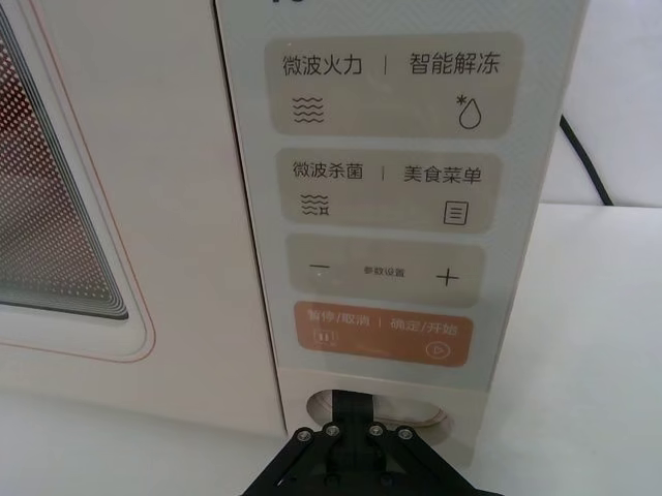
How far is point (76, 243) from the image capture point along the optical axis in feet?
0.509

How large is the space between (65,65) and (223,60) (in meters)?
0.048

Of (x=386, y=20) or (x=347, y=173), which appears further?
(x=347, y=173)

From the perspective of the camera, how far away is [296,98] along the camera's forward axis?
102mm

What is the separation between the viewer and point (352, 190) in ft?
0.367

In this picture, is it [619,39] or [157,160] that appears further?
[619,39]

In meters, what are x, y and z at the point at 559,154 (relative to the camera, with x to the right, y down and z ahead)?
(0.213, -0.095, 0.382)

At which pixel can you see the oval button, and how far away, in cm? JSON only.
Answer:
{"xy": [425, 410], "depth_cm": 15.8}

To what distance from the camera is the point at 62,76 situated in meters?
0.114

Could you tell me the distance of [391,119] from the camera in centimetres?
9.9

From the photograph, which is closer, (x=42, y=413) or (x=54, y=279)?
(x=54, y=279)

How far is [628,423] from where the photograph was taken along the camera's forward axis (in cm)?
20.4

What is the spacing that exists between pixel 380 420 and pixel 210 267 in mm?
95

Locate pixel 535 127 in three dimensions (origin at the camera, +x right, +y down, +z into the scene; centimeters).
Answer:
(4.7, -2.9, 9.3)

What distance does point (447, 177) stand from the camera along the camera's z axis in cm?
10.4

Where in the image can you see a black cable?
(589,166)

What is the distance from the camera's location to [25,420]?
218 mm

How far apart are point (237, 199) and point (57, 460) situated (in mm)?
176

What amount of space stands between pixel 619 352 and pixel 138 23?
0.287m

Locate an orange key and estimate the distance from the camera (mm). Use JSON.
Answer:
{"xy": [377, 334], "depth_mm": 139}
